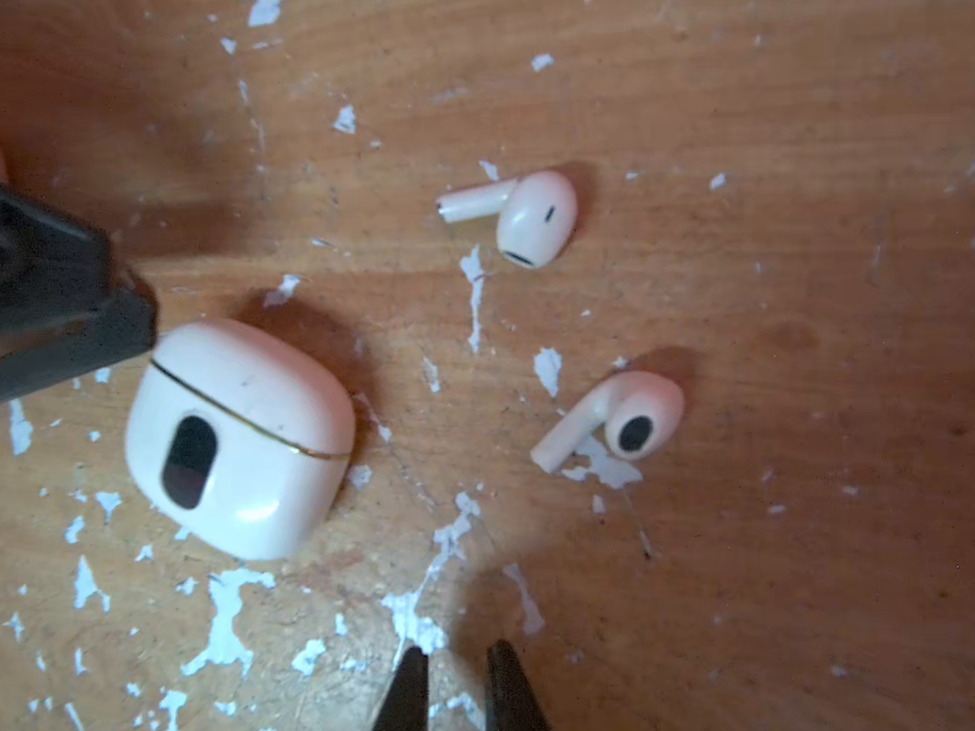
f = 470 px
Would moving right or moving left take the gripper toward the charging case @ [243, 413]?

left

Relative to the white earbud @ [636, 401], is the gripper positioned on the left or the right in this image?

left

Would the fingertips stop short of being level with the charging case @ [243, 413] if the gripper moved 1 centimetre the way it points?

yep

